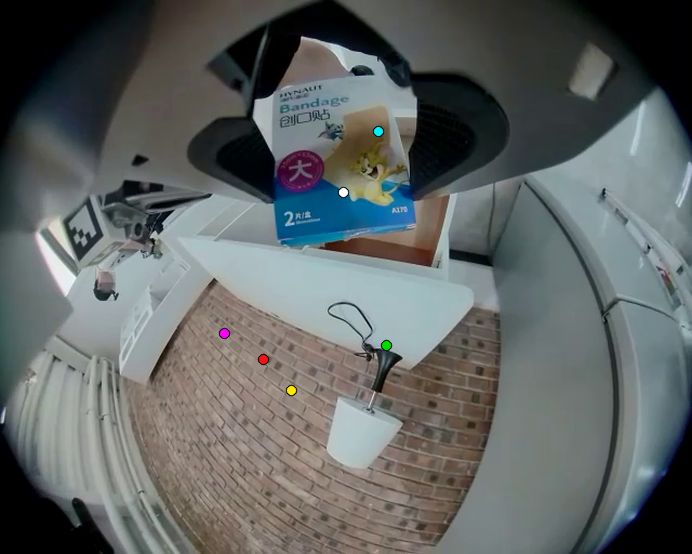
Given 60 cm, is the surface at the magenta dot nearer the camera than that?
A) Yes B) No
B) No
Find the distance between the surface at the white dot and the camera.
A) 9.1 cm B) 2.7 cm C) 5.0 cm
A) 9.1 cm
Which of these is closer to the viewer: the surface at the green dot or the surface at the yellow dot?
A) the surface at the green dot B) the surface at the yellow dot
A) the surface at the green dot
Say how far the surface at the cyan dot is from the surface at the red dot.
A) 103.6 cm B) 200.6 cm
A) 103.6 cm
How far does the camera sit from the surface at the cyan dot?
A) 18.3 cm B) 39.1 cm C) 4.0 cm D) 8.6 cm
D) 8.6 cm
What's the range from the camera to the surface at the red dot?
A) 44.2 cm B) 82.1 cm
B) 82.1 cm
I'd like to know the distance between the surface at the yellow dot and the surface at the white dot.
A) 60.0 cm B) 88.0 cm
B) 88.0 cm
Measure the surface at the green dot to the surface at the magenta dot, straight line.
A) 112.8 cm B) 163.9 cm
A) 112.8 cm
